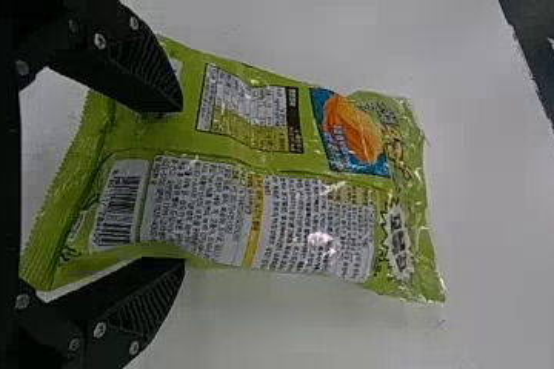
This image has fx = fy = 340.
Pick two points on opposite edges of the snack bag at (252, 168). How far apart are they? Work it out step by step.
Physical size ~ 22.8 cm
Endpoints: (64, 162), (422, 174)
Apparent size = sqrt((422 - 64)**2 + (174 - 162)**2) = 358 px
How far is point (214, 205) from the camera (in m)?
0.166
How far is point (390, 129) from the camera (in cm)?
24.7
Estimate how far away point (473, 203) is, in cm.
30.3
